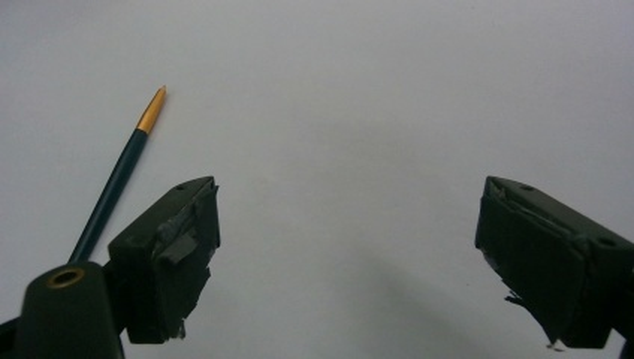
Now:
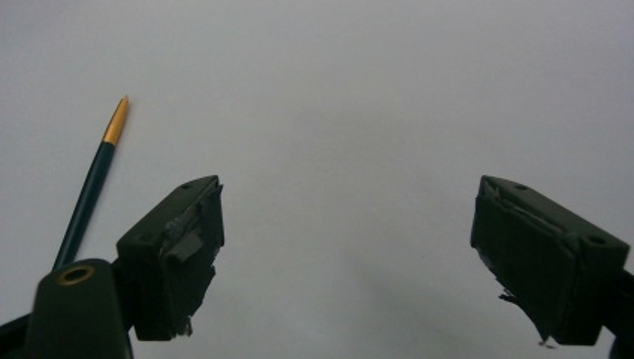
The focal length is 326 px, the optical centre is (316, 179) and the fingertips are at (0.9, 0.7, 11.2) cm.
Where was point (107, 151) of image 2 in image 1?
[139, 139]
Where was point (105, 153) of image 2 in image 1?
[137, 141]
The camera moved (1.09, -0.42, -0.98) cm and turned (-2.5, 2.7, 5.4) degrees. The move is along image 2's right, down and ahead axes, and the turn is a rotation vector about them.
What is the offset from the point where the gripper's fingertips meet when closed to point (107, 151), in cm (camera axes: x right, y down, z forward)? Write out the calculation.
Same point in image 1: (139, 139)
Lens distortion: small
Corrected for the turn = (139, 139) rotated by (2.5, -2.7, -5.4) degrees = (114, 141)
Shift in y = 141 - 151 = -10 px
Pixels from centre = 141 - 179 = -38 px
Depth = (focal length * move down - pixels from centre * move ahead) / shift = (326 * (-0.42) - (-38) * (-0.98)) / (-10) = (-136.92 - 37.24) / (-10) = -174.16 / (-10) = 17.4 cm
Right of the camera = (x - centre x) * depth / focal length = (107 - 316) * 17.4 / 326 = -11.2 cm
Down from the camera = (y - centre y) * depth / focal length = (151 - 179) * 17.4 / 326 = -1.5 cm
From the fingertips = (right, down, depth) - fingertips = (-11.2, -1.5, 17.4) - (0.9, 0.7, 11.2) = (-12.1, -2.2, 6.2) cm
Between the fingers? no
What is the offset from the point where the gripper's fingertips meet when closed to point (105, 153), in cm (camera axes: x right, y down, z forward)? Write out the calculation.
Same point in image 1: (137, 141)
Lens distortion: small
Corrected for the turn = (137, 141) rotated by (2.5, -2.7, -5.4) degrees = (112, 144)
Shift in y = 144 - 153 = -9 px, too small to triangulate
Depth ~ 18.3 cm
Right of the camera ~ -12.0 cm
Down from the camera ~ -1.5 cm
From the fingertips = (right, down, depth) - fingertips = (-12.0, -1.5, 18.3) - (0.9, 0.7, 11.2) = (-12.9, -2.2, 7.1) cm
Between the fingers? no
